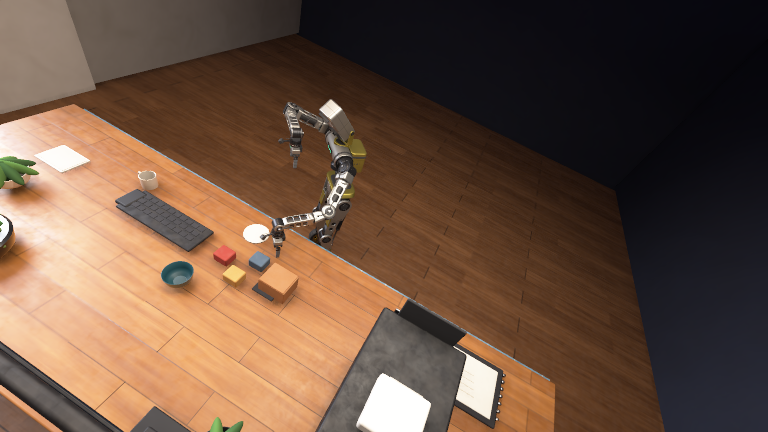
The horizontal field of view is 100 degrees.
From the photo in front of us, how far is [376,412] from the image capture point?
3.085 ft

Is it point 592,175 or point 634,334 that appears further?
point 592,175

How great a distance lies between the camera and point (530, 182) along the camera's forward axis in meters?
5.127

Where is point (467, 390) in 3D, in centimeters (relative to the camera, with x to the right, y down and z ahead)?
(43.0, 89.8, 166.9)

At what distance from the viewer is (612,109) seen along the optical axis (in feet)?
16.796

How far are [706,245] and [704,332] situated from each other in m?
0.974

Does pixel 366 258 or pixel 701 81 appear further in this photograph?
pixel 701 81

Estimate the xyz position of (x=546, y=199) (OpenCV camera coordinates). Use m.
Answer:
(2.459, -0.250, 4.907)

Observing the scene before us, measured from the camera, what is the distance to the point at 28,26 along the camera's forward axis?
3.004 m

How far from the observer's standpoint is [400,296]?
197.8 centimetres

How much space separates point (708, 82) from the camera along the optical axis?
14.723 feet

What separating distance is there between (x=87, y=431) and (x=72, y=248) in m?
1.418

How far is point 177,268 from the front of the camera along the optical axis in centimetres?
167.1

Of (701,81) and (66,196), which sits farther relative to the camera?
(701,81)

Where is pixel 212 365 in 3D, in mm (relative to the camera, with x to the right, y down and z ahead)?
(-767, 668, 1450)

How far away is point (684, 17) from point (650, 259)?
10.520ft

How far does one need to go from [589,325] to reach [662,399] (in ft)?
2.552

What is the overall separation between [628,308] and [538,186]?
2091 millimetres

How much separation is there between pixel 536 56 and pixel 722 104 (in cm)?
243.6

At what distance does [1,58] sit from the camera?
116.12 inches

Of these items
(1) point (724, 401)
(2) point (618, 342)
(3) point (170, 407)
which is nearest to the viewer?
(3) point (170, 407)

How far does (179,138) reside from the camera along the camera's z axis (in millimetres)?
3592

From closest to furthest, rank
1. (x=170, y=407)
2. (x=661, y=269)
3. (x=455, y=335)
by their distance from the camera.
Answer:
(x=455, y=335), (x=170, y=407), (x=661, y=269)
